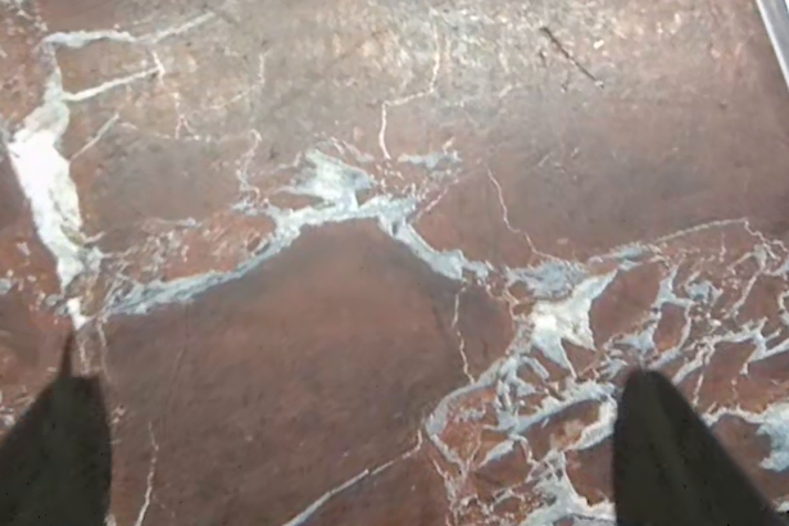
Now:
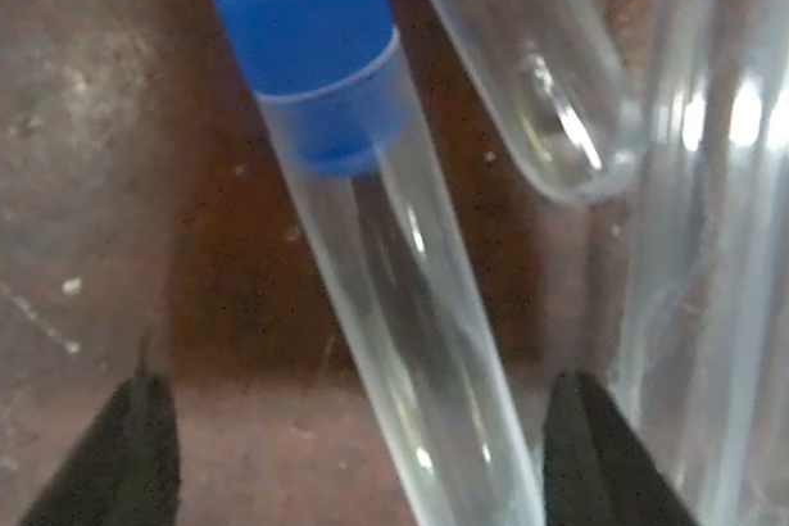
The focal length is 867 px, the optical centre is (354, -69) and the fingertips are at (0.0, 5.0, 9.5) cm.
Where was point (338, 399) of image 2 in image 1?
[745, 81]
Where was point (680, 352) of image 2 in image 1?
out of view
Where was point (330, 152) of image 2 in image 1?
out of view
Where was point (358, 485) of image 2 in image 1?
[753, 134]
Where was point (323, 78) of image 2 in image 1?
out of view
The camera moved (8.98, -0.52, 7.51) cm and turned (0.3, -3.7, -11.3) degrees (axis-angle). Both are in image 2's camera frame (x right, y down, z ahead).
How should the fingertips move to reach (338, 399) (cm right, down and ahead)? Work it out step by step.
Same point in image 1: (745, 81)
Lens distortion: small
With the camera's turn undone = (745, 81) rotated by (-0.3, 3.7, 11.3) degrees = (775, 172)
Parallax in x = 775 - 338 = 437 px
Pixels from centre = 775 - 354 = 421 px
Depth = (focal length × move right - pixels from centre × move ahead) / parallax = (867 × 8.98 - 421 × 7.51) / 437 = (7785.66 - 3161.71) / 437 = 4623.95 / 437 = 10.6 cm
Right of the camera ≈ -0.2 cm
Down from the camera ≈ 5.4 cm
Offset = (right, down, depth) - fingertips = (-0.2, 5.4, 10.6) - (0.0, 5.0, 9.5) = (-0.2, 0.4, 1.1) cm
Between the fingers? maybe
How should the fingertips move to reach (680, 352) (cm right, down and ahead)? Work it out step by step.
Same point in image 1: out of view, so can't triangulate
Depth by eye ≈ 10.1 cm
Right of the camera ≈ 3.8 cm
Down from the camera ≈ 4.6 cm
Offset = (right, down, depth) - fingertips = (3.8, 4.6, 10.1) - (0.0, 5.0, 9.5) = (3.8, -0.4, 0.6) cm
Between the fingers? maybe
